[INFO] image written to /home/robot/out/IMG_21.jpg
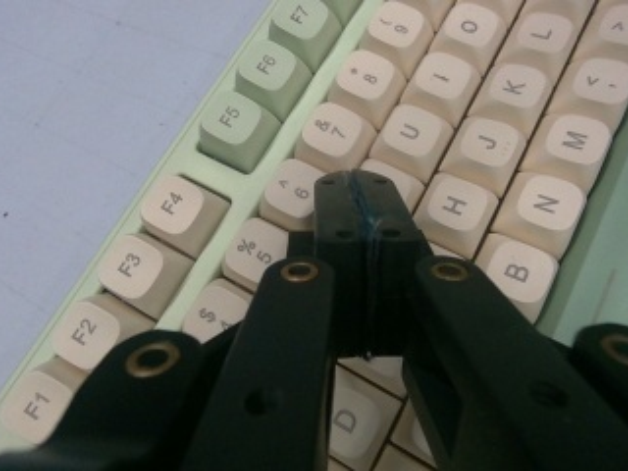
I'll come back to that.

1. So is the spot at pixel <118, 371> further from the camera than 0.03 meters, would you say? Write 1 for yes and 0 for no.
1
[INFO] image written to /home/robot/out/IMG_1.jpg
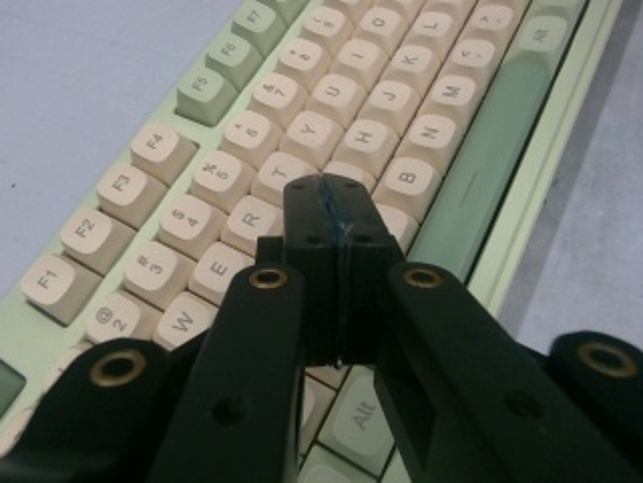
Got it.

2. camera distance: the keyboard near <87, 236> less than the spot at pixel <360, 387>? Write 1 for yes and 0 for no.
0
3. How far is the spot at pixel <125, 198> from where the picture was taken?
About 0.140 meters
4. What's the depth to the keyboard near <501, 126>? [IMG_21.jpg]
About 0.108 meters
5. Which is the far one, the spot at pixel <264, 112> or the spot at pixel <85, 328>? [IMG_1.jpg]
The spot at pixel <264, 112>
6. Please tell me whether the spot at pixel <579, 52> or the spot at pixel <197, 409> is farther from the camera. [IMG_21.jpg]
The spot at pixel <579, 52>
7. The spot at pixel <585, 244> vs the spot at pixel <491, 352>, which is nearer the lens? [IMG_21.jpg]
The spot at pixel <491, 352>
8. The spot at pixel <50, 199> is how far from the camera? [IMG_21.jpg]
About 0.174 meters
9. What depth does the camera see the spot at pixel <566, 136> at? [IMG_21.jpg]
About 0.104 meters
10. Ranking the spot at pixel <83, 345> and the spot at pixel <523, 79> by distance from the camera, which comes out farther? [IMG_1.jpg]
The spot at pixel <523, 79>
